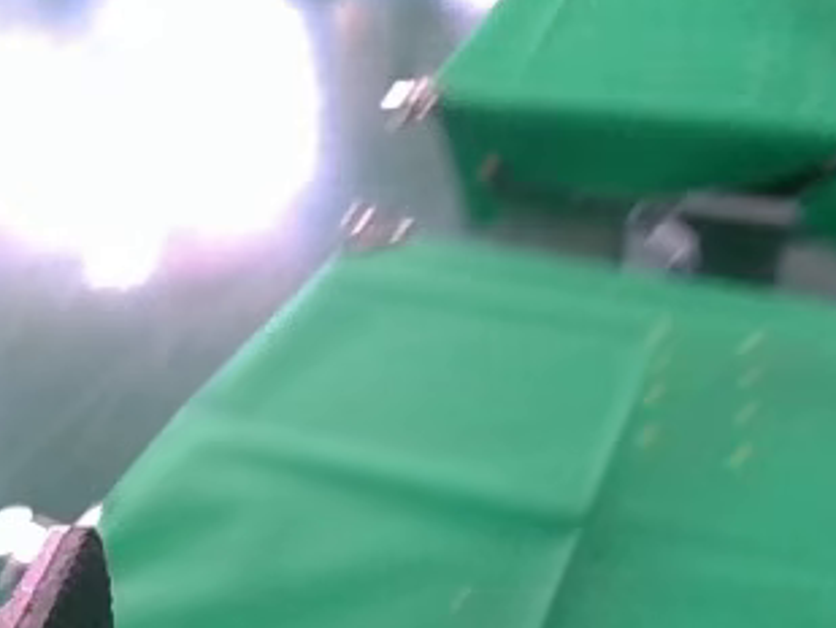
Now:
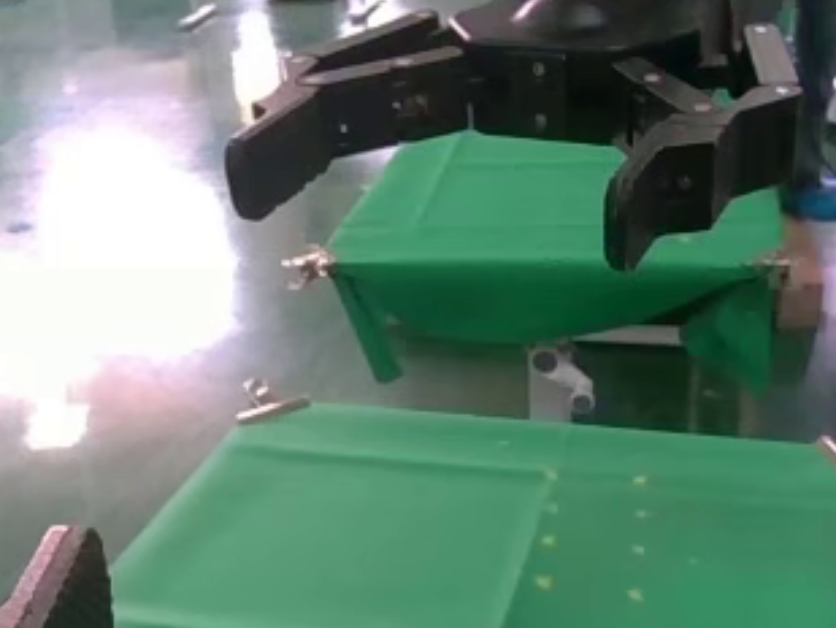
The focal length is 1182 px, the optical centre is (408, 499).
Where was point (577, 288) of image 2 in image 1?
[690, 145]
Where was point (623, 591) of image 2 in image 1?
[727, 451]
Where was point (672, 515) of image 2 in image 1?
[780, 381]
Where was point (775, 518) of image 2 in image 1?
out of view
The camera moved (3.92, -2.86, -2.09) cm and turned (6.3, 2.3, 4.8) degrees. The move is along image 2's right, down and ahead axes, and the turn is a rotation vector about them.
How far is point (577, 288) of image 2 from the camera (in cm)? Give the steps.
Match in image 1: (690, 145)
Lens distortion: small
With the camera's turn undone = (690, 145) rotated by (-6.3, -2.3, -4.8) degrees = (609, 265)
Shift in x = 609 - 577 = 32 px
Pixels from centre = 609 - 408 = 201 px
Depth = (focal length * move right - pixels from centre * move ahead) / shift = (1182 * 3.92 - 201 * (-2.09)) / 32 = (4633.44 - (-420.09)) / 32 = 5053.53 / 32 = 157.9 cm
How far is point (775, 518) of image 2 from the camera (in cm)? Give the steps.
Match in image 1: out of view, so can't triangulate
Estimated depth: about 103.2 cm
